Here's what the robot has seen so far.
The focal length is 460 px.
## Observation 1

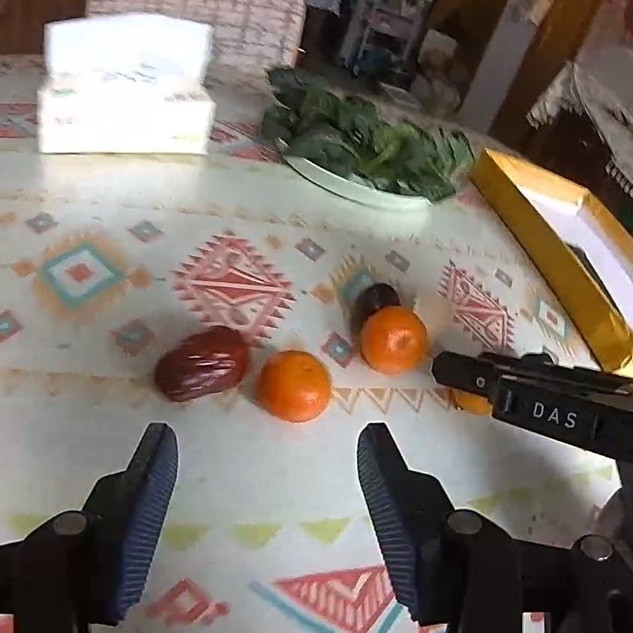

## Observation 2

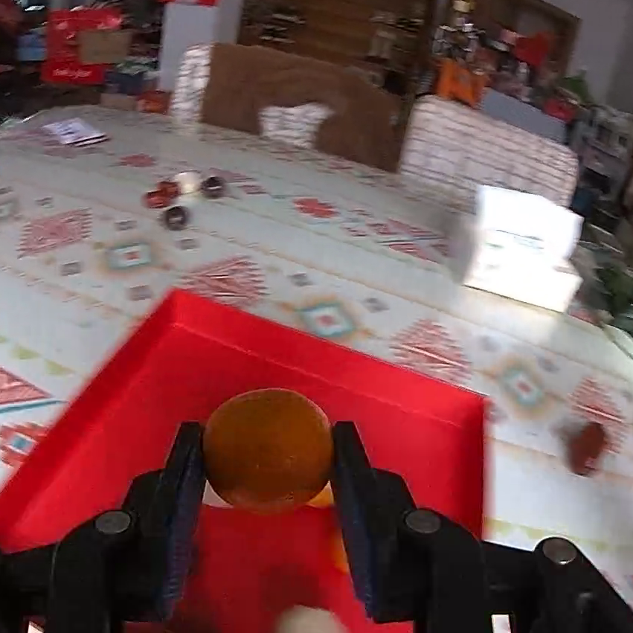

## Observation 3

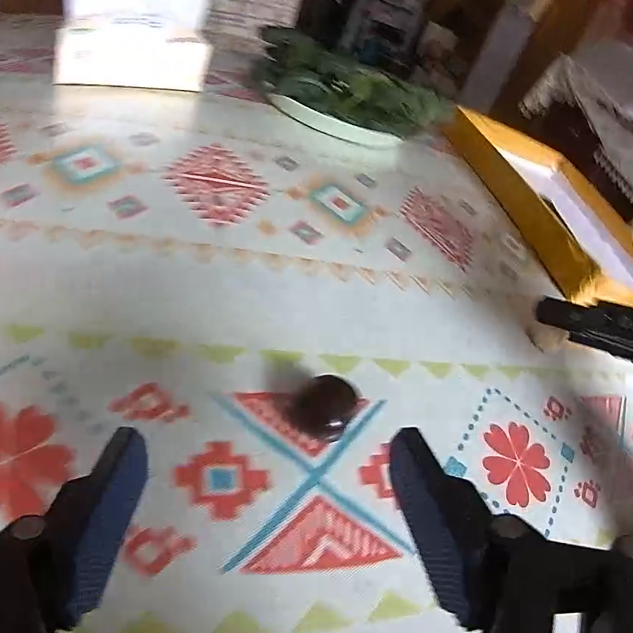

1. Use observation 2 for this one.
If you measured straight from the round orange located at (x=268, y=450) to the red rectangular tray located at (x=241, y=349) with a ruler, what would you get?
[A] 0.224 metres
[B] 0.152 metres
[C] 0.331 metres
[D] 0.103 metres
[A]
